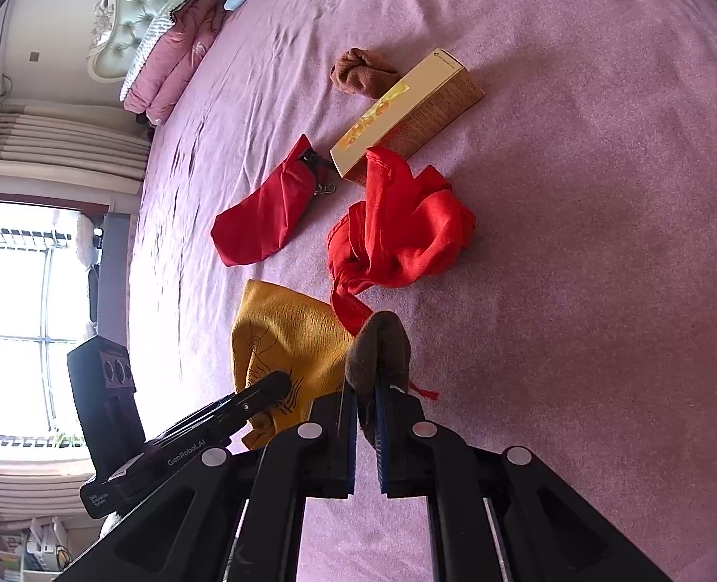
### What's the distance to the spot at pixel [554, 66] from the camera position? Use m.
Around 0.141 m.

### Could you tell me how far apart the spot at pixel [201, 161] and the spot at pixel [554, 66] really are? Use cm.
65.3 cm or so.

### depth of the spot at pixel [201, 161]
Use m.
The camera is 0.564 m from the spot at pixel [201, 161].

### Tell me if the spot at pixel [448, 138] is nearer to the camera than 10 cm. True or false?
false

